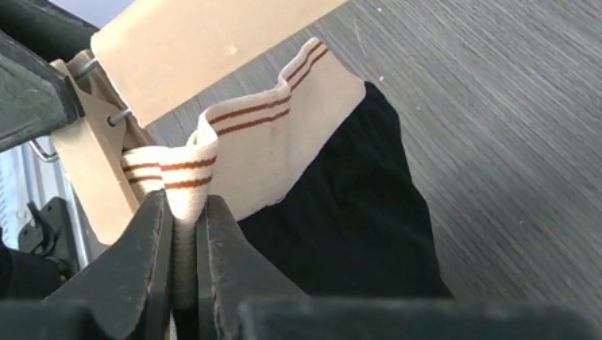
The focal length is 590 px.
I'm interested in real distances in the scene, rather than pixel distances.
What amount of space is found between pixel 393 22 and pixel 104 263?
13.79 inches

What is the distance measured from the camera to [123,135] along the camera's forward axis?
16.6 cm

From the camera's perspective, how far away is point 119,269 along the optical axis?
0.09m

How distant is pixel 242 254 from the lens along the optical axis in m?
0.10

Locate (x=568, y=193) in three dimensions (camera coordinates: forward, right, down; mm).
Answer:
(313, 128, 11)

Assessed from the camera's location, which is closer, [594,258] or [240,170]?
[240,170]

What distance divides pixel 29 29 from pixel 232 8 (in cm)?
8.5

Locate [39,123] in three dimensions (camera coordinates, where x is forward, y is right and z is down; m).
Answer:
(0.156, -0.074, -0.013)

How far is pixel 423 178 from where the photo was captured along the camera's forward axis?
358 millimetres

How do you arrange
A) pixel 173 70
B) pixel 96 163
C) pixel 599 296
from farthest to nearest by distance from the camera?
1. pixel 599 296
2. pixel 96 163
3. pixel 173 70

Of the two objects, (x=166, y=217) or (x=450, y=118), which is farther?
(x=450, y=118)

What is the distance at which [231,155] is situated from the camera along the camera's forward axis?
15.4cm

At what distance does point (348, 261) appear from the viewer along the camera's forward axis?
21.9cm

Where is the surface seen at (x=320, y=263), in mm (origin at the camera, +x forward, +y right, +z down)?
(209, 6, 32)

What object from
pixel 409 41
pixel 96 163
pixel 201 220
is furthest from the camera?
pixel 409 41

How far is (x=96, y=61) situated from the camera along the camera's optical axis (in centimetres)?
15.7

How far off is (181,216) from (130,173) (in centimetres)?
5.2

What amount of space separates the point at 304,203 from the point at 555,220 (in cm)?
16.2

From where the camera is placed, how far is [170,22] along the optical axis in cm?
13.4

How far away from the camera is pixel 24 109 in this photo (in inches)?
6.21

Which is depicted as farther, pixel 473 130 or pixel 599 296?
pixel 473 130
